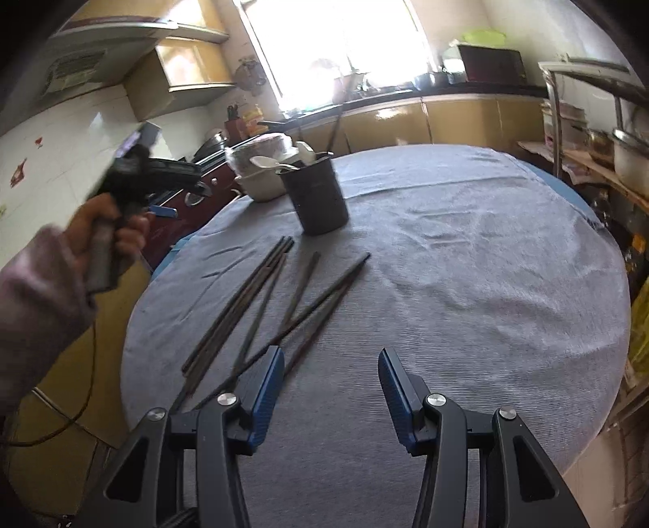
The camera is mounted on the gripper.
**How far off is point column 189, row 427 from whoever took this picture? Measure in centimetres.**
Estimated at 6.4 centimetres.

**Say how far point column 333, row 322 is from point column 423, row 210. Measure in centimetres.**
20.7 centimetres

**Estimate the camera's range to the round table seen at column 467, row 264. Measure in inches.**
8.5 inches from the camera.

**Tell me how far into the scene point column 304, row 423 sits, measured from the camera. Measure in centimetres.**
15.5 centimetres from the camera.

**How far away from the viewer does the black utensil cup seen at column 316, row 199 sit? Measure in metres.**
About 0.314 metres from the camera.

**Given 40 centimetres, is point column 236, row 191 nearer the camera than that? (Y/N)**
N.

